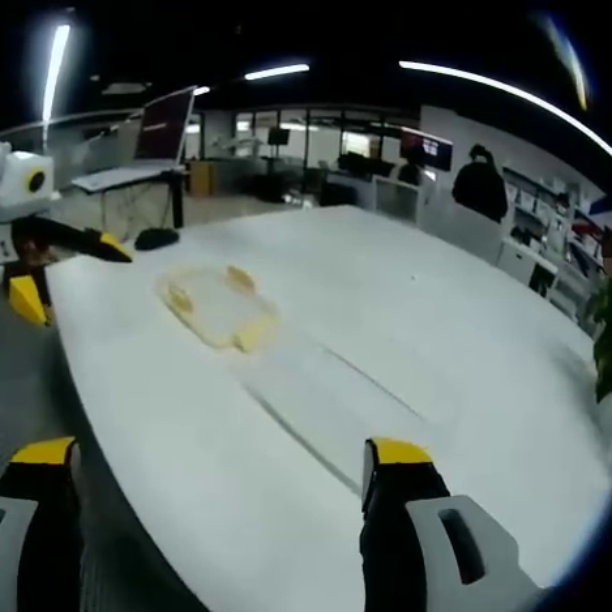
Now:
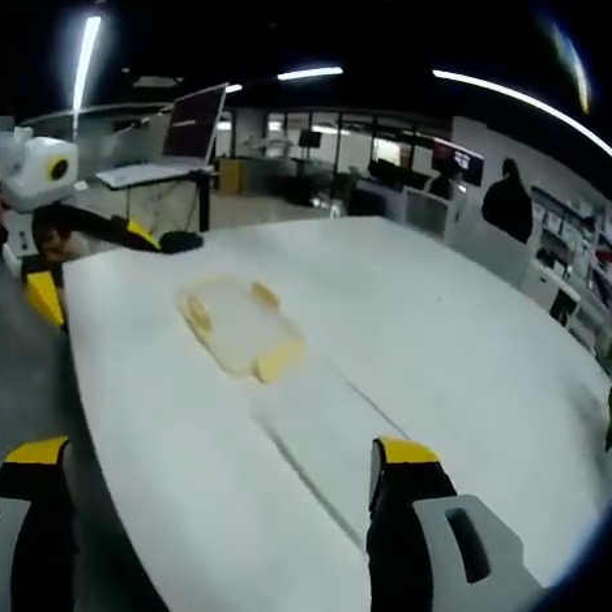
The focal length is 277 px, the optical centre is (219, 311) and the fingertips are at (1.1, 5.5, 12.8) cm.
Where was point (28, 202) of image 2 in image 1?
[7, 213]
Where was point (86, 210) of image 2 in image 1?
[61, 223]
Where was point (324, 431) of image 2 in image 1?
[308, 391]
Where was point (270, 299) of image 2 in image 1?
[246, 281]
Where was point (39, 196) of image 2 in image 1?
[17, 207]
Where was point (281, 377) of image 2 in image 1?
[261, 347]
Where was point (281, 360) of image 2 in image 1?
[260, 333]
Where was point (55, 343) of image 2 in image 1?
[41, 340]
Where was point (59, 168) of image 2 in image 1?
[36, 181]
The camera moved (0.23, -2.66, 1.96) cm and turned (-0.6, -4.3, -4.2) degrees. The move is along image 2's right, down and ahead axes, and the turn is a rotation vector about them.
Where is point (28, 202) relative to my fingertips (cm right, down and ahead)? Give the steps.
Same point in image 1: (7, 213)
Lens distortion: too large to triangulate
Depth ≈ 20.0 cm
Right of the camera ≈ -18.1 cm
Down from the camera ≈ -10.3 cm
Offset = (right, down, depth) - fingertips = (-18.1, -10.3, 20.0) - (1.1, 5.5, 12.8) = (-19.2, -15.8, 7.2) cm
Between the fingers? no
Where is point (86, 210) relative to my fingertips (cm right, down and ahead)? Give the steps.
Same point in image 1: (61, 223)
Lens distortion: too large to triangulate
Depth ≈ 26.1 cm
Right of the camera ≈ -14.4 cm
Down from the camera ≈ -11.0 cm
Offset = (right, down, depth) - fingertips = (-14.4, -11.0, 26.1) - (1.1, 5.5, 12.8) = (-15.5, -16.5, 13.3) cm
Between the fingers? no
